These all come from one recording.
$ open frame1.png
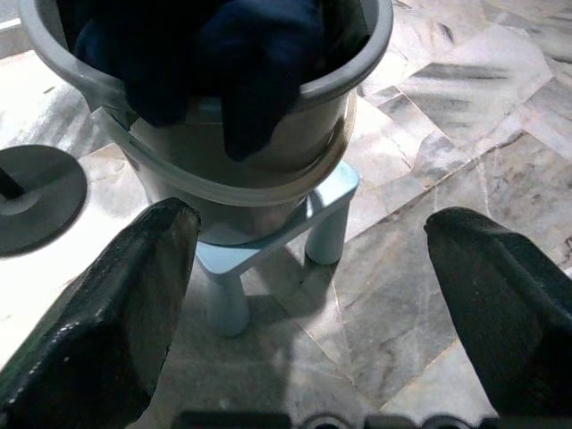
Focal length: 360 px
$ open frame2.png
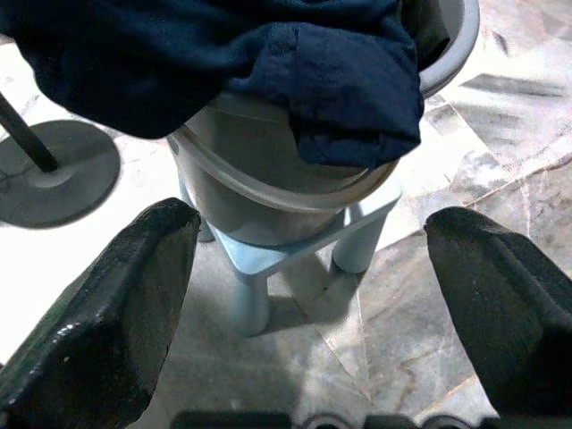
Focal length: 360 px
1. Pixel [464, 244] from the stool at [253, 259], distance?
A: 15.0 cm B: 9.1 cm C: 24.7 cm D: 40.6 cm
D
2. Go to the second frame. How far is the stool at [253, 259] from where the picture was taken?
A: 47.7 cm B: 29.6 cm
A
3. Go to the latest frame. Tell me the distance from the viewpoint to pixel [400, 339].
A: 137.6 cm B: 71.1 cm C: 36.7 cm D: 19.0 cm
B
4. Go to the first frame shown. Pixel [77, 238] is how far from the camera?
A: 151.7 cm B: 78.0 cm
B
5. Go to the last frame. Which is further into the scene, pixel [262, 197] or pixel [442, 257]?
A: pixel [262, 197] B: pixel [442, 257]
A
